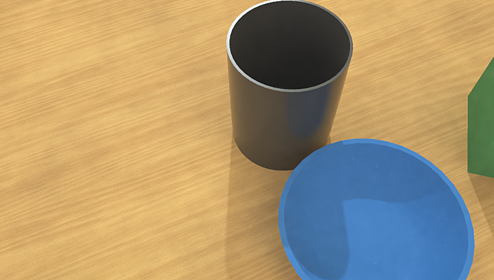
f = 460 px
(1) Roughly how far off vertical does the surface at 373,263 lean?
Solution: 90°
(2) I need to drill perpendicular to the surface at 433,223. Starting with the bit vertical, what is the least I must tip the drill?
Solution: 47°
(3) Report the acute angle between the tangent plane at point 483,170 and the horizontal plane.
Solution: 90°
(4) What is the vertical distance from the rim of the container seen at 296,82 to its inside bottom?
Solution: 2.9 in
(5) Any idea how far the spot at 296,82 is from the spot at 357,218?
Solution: 3.8 in
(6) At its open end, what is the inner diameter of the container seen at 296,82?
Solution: 2.4 in
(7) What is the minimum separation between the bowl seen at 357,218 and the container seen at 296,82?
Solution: 0.2 in
